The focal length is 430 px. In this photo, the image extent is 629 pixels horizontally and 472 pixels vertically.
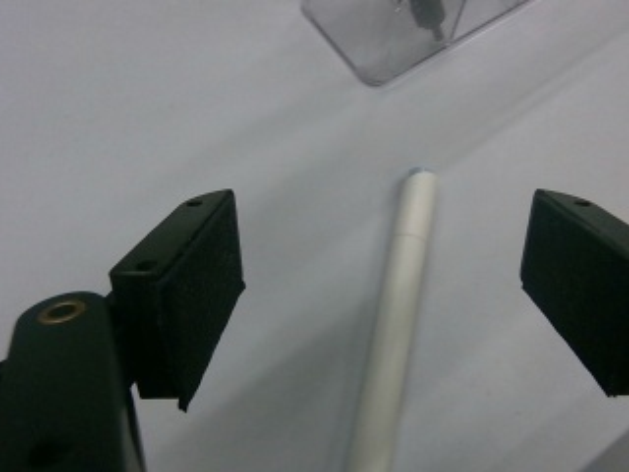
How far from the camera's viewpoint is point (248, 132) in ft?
0.58

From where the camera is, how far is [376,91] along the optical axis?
0.597ft

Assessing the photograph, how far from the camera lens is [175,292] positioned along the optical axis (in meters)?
0.07

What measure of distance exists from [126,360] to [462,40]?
19.0 centimetres

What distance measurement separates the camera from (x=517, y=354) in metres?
0.14

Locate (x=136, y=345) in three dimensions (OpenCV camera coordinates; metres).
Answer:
(-0.030, 0.019, 0.075)

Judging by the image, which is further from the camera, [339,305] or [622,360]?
[339,305]

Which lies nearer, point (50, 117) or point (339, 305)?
point (339, 305)

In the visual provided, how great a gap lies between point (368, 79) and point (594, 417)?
0.15 meters

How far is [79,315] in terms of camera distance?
72 mm

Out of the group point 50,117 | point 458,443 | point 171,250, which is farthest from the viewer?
point 50,117

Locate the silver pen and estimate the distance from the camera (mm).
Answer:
(400,303), 141 mm

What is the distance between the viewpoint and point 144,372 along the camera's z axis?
0.08m

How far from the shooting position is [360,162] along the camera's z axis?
17.0 centimetres

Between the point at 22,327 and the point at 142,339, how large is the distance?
17 mm

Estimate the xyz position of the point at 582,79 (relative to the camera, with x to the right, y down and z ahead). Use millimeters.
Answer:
(121, -70, 180)

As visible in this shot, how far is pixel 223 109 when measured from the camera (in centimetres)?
18.2
